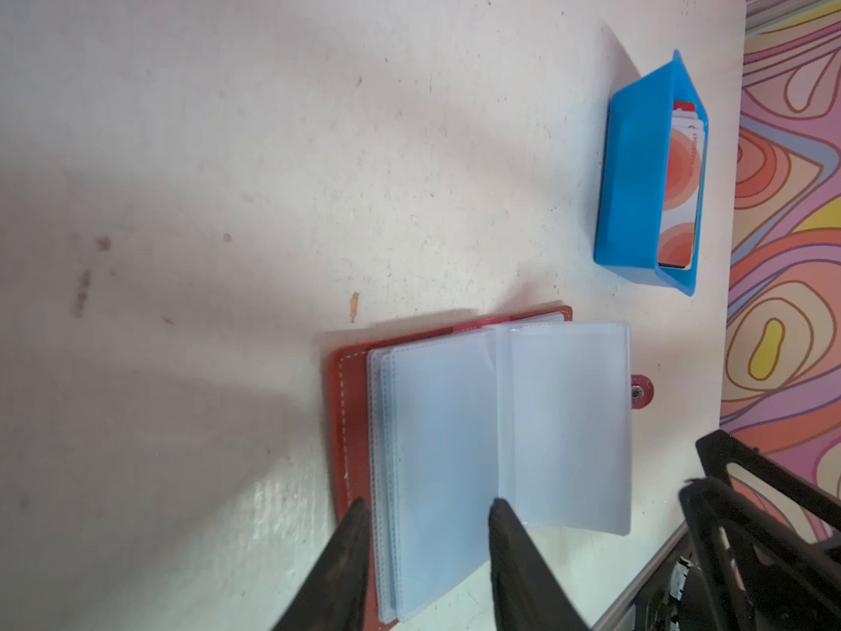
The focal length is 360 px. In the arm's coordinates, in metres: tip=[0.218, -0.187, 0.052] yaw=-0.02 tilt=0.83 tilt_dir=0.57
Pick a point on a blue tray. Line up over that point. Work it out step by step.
Blue tray: pixel (643, 104)
Spot straight below the gripper: (351, 475)
Offset right in the image ~ 0.195 m
Offset up in the image ~ 0.170 m
Image right, in the arm's axes = (cos(yaw), sin(yaw)) = (cos(-0.02), sin(-0.02)) = (1.000, -0.020)
Image up, in the arm's axes = (-sin(yaw), cos(yaw)) = (0.020, 1.000)
Move = offset right * image right + offset up * image up = 0.195 * (1.000, -0.020) + 0.170 * (0.020, 1.000) = (0.198, 0.166) m
New position = tip + move = (0.218, -0.187) + (0.198, 0.166) = (0.416, -0.021) m
Length of the move = sqrt(0.198**2 + 0.166**2) = 0.258 m
Lined up before moving (within 0.02 m)? 0.258 >= 0.02, so no
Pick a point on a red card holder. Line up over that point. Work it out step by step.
Red card holder: pixel (346, 366)
Spot straight below the gripper: (351, 475)
Offset right in the image ~ -0.001 m
Offset up in the image ~ 0.035 m
Image right, in the arm's axes = (cos(yaw), sin(yaw)) = (cos(-0.02), sin(-0.02)) = (1.000, -0.020)
Image up, in the arm's axes = (-sin(yaw), cos(yaw)) = (0.020, 1.000)
Move = offset right * image right + offset up * image up = -0.001 * (1.000, -0.020) + 0.035 * (0.020, 1.000) = (0.000, 0.035) m
New position = tip + move = (0.218, -0.187) + (0.000, 0.035) = (0.218, -0.152) m
Length of the move = sqrt(0.000**2 + 0.035**2) = 0.035 m
Lined up before moving (within 0.02 m)? 0.035 >= 0.02, so no
